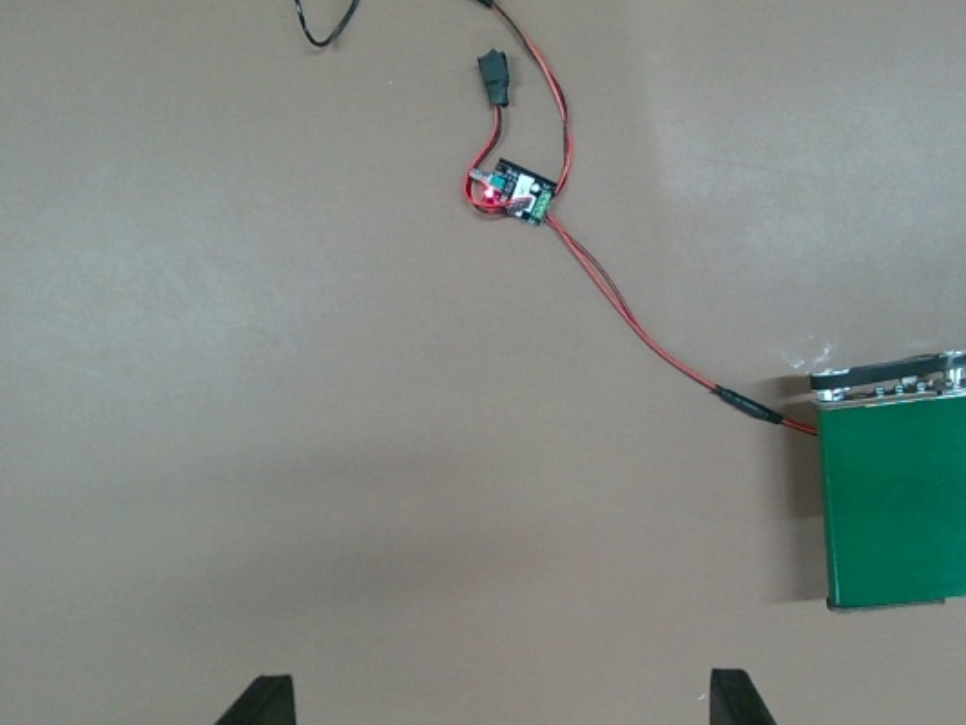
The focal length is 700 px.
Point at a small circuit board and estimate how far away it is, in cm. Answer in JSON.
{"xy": [515, 187], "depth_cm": 53.7}
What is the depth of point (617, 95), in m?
0.53
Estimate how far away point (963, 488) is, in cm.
49.4
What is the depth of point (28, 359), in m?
0.59
